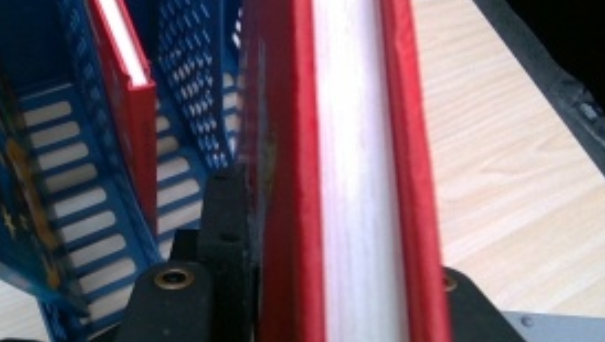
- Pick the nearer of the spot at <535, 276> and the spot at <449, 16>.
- the spot at <535, 276>
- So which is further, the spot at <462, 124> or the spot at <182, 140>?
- the spot at <462, 124>
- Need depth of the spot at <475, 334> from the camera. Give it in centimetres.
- 6.8 centimeters
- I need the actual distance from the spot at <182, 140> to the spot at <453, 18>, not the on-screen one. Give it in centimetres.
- 38.2 centimeters
